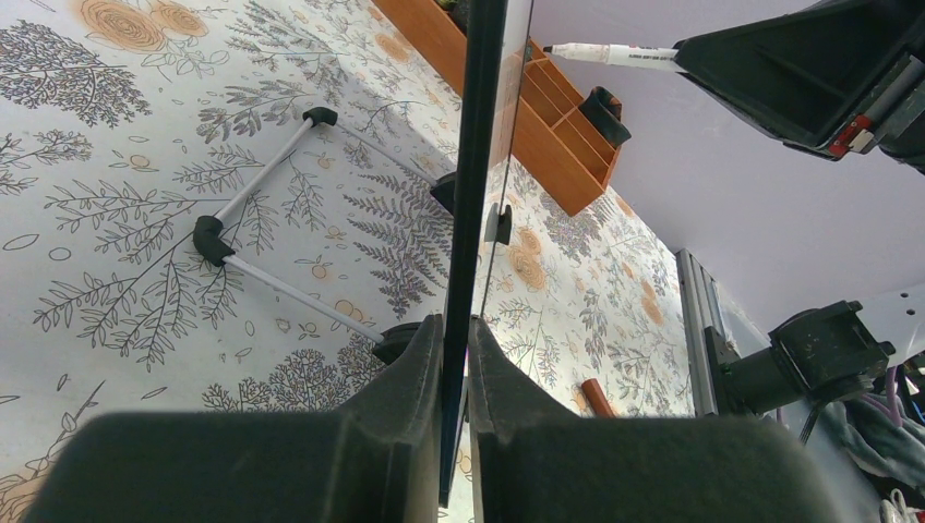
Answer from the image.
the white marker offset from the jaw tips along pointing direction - 16.3 cm.
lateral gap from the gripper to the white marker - 8.1 cm to the right.
